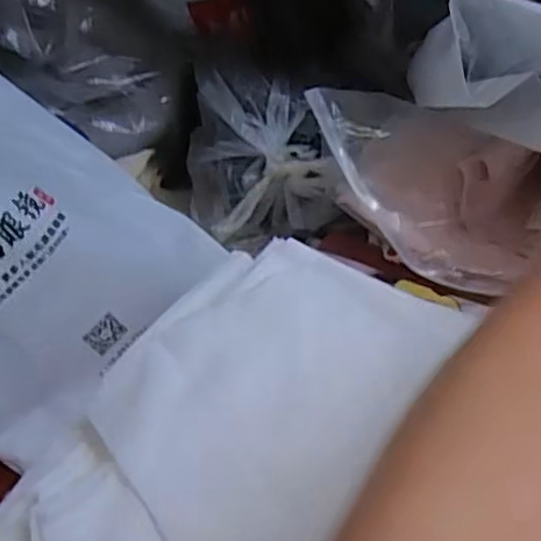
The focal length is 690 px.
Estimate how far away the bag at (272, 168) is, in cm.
59.8
